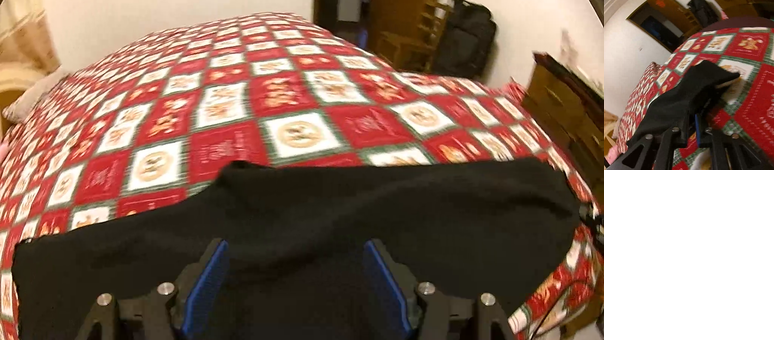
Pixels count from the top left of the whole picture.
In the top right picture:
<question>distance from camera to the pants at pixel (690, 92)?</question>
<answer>16.5 centimetres.</answer>
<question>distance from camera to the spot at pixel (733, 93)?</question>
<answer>11.9 centimetres.</answer>
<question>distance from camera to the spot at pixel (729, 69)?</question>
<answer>14.8 centimetres.</answer>
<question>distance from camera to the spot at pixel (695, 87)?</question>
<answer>16.3 centimetres.</answer>
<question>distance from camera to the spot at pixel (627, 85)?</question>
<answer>196.2 centimetres.</answer>
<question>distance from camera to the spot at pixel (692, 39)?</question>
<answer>41.0 centimetres.</answer>
